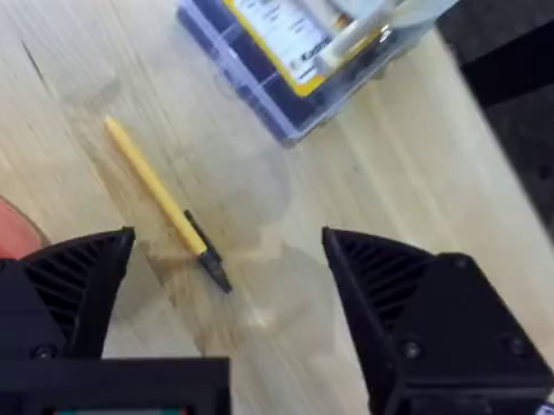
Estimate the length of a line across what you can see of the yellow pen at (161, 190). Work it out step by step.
True size ≈ 14.6 cm
Opposite edges: (110, 117), (230, 290)
Size in the image = √((230 - 110)² + (290 - 117)²) = 211 px
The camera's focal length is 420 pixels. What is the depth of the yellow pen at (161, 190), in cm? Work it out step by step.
Depth = focal length × true size / size in the image = 420 × 14.6 / 211 = 29.1 cm
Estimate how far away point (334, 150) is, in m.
0.33
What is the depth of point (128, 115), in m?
0.30
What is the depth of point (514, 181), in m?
0.37
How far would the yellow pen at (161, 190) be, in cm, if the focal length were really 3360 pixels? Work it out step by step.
Depth = focal length × true size / size in the image = 3360 × 14.6 / 211 = 232.5 cm
